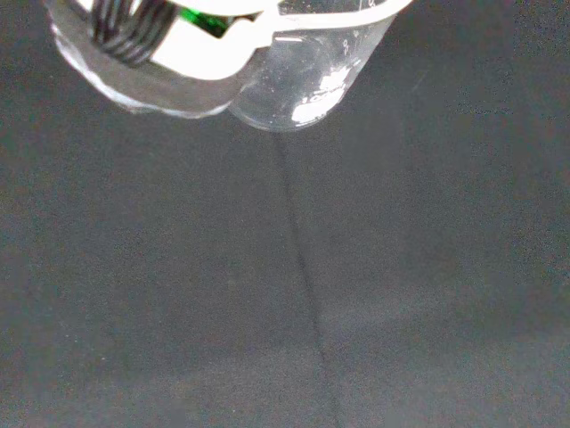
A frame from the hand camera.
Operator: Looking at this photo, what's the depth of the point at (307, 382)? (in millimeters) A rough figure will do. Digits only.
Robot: 346
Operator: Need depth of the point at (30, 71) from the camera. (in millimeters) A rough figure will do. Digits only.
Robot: 348
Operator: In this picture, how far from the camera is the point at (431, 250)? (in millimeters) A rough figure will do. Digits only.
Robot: 395
